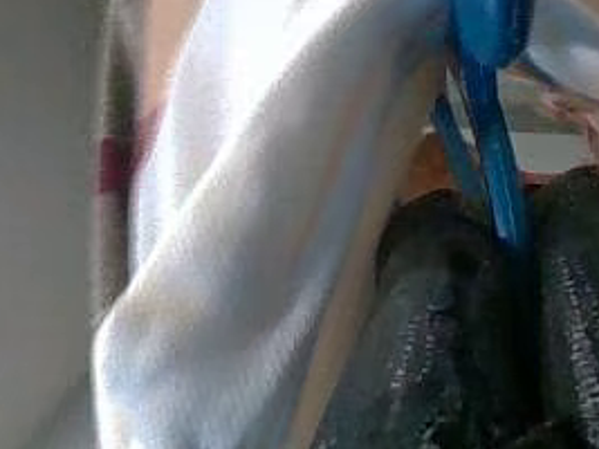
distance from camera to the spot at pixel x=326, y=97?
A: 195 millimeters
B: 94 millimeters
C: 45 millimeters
B

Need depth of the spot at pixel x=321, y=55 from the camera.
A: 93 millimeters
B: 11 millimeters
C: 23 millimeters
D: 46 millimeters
A

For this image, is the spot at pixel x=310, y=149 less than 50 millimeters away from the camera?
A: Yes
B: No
B

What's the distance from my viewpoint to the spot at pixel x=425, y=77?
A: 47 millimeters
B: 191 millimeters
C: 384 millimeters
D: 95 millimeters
D

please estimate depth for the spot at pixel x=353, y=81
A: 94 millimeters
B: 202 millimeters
A

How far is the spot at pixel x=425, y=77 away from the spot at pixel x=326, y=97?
11 millimeters.

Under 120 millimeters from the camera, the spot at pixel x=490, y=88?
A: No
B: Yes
B

